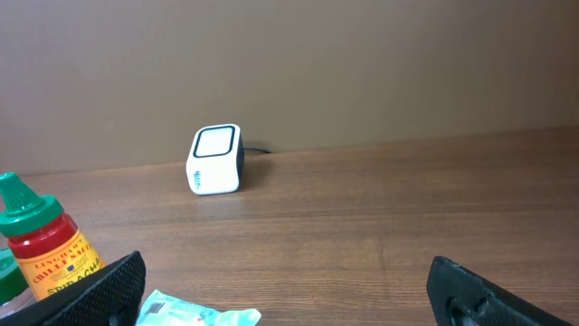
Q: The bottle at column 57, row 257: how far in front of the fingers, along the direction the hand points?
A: Around 10.7 centimeters forward.
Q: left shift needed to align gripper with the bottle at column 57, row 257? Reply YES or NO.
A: YES
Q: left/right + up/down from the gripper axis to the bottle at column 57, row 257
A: The gripper should go 18.5 centimeters left and 9.6 centimeters down.
